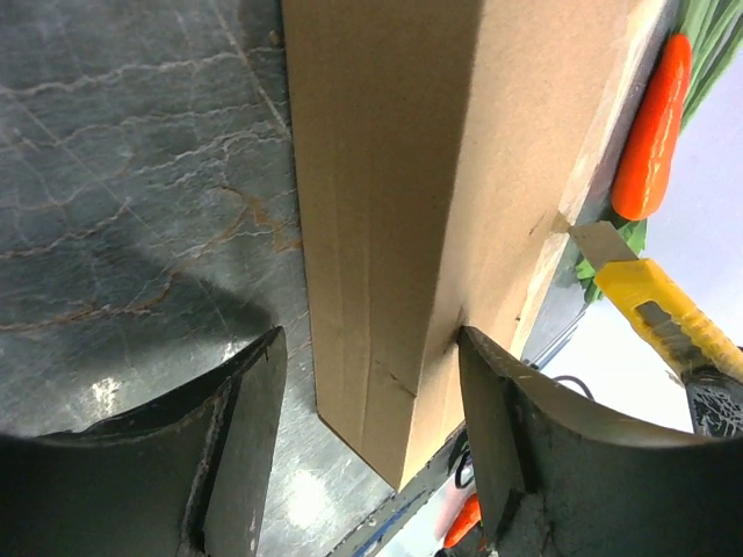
If the image gets a direction arrow showing which way the carrot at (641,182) must move to reach the gripper, does it point right or left?
Answer: Left.
Which vertical edge of the picture, left or right, is nearest to the carrot?
Answer: Right.
